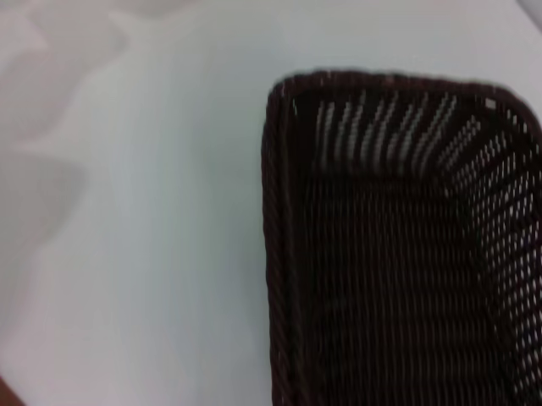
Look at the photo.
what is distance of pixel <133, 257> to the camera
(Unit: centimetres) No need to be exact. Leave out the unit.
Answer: 36
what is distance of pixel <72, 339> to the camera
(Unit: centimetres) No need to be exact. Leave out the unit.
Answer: 32
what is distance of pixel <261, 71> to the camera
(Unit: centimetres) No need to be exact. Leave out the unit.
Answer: 48
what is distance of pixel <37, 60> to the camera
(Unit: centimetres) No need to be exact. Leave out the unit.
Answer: 43
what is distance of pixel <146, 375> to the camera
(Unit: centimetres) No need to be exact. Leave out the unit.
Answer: 32
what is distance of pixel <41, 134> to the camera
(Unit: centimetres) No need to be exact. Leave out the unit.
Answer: 40
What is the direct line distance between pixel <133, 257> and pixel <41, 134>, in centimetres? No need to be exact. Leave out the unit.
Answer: 13
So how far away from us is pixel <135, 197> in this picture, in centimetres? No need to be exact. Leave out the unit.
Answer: 38
